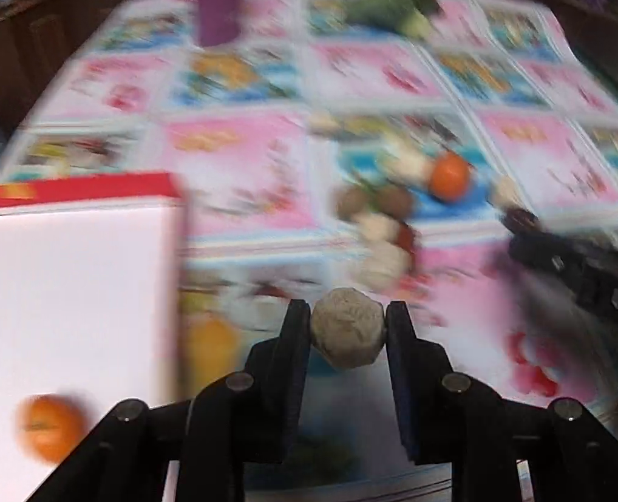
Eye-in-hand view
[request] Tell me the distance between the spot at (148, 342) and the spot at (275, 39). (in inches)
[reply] 15.1 in
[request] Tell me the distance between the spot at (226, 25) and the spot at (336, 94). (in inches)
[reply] 6.9 in
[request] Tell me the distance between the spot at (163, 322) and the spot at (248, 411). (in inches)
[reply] 5.1 in
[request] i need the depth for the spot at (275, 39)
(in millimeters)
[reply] 409 mm
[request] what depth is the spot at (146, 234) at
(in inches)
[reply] 8.8 in
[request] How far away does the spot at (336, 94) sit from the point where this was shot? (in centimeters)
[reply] 33.0 cm
